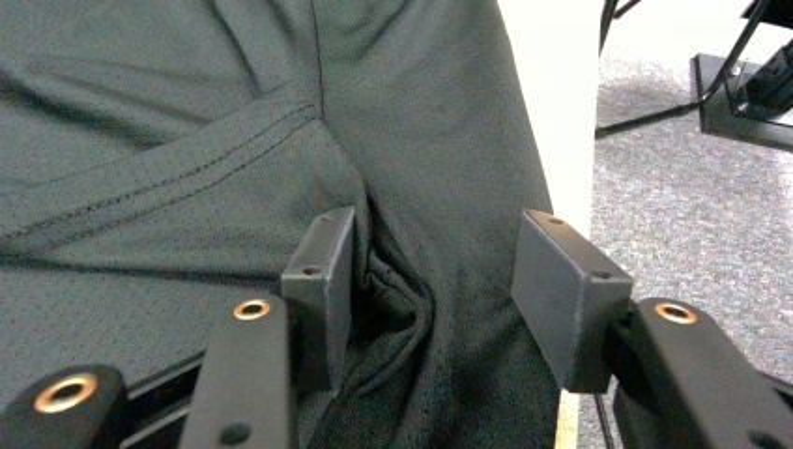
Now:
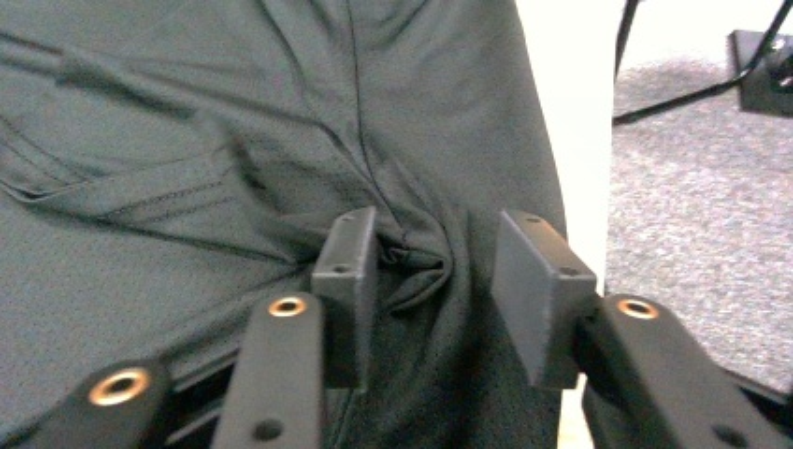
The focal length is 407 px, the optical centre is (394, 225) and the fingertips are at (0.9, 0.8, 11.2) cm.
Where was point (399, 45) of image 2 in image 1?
[371, 58]
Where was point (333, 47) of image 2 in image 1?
[295, 55]
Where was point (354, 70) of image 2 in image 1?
[319, 83]
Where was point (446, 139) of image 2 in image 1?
[428, 164]
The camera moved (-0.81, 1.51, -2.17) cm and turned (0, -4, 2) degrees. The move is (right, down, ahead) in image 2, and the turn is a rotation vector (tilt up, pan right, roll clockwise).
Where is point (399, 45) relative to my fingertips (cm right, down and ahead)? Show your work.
Match in image 1: (371, 58)
Lens distortion: small
With the camera's turn undone = (371, 58) rotated by (0, 4, -2) degrees = (394, 59)
Parallax in y = 59 - 45 = 14 px
Pixels from centre = 59 - 225 = -166 px
Depth = (focal length * move down - pixels from centre * move ahead) / parallax = (407 * 1.51 - (-166) * (-2.17)) / 14 = (614.57 - 360.22) / 14 = 254.35 / 14 = 18.2 cm
Right of the camera = (x - centre x) * depth / focal length = (399 - 394) * 18.2 / 407 = 0.2 cm
Down from the camera = (y - centre y) * depth / focal length = (45 - 225) * 18.2 / 407 = -8.0 cm
From the fingertips = (right, down, depth) - fingertips = (0.2, -8.0, 18.2) - (0.9, 0.8, 11.2) = (-0.7, -8.8, 7.0) cm
Between the fingers? no
